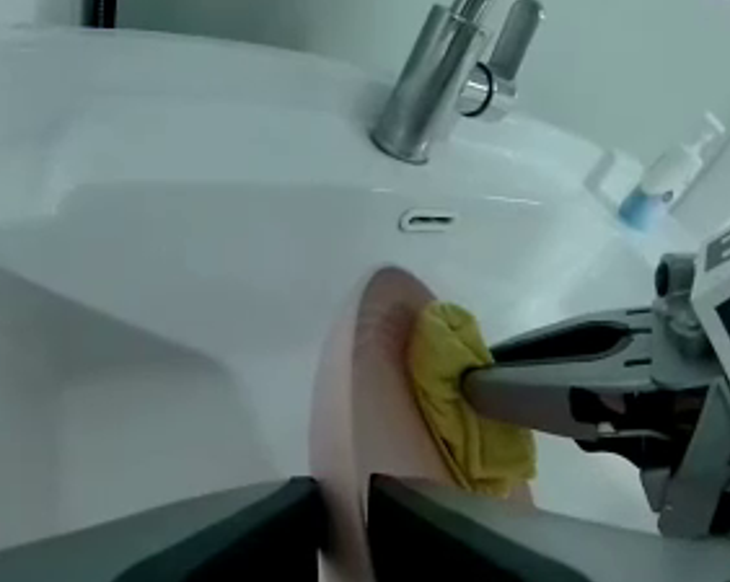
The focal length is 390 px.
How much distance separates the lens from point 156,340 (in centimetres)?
21.8

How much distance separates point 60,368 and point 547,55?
663 mm

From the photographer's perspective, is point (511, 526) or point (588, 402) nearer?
point (511, 526)

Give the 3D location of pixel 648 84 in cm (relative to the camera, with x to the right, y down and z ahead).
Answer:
(55.2, -39.3, 61.6)

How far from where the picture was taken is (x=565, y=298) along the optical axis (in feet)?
1.456

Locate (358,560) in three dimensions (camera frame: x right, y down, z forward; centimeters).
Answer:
(-0.1, 7.6, 9.7)

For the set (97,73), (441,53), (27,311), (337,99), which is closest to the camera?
(27,311)

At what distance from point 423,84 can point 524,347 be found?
0.598 ft

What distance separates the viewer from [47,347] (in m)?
0.177

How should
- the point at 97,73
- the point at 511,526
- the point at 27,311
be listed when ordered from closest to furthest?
the point at 511,526
the point at 27,311
the point at 97,73

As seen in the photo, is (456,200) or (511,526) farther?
(456,200)

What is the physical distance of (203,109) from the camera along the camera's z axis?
0.221m

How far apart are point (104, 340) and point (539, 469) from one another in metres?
0.357

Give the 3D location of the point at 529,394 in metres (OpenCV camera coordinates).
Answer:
(0.080, 0.050, 0.181)

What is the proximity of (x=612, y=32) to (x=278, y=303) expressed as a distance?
0.663 m

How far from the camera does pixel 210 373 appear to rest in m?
0.246

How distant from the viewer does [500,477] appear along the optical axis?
0.210 m

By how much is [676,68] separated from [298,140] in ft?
2.785

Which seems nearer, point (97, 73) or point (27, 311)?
point (27, 311)

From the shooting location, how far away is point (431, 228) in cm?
28.1

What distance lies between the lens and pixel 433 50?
228 millimetres

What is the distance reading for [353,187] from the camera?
0.753ft

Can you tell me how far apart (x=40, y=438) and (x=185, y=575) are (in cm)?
18.8
